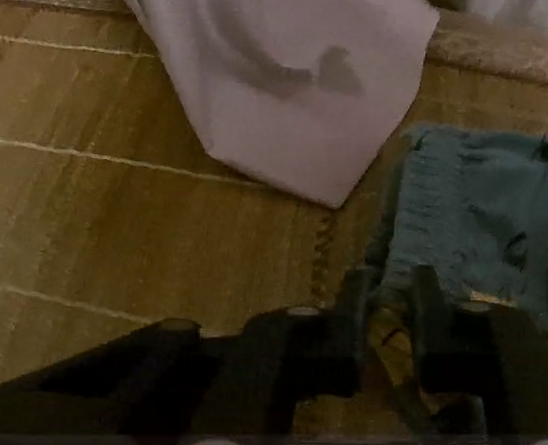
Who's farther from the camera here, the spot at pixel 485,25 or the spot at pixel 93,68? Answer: spot at pixel 485,25
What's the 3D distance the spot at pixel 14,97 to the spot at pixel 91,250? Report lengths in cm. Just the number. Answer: 9.2
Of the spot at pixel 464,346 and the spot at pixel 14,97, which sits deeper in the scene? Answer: spot at pixel 14,97
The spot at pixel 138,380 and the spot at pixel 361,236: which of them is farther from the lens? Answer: spot at pixel 361,236
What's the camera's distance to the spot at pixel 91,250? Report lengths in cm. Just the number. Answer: 19.7
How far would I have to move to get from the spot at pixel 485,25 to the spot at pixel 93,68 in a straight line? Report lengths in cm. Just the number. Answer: 22.0
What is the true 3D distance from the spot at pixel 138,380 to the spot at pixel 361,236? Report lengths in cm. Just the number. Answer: 14.1
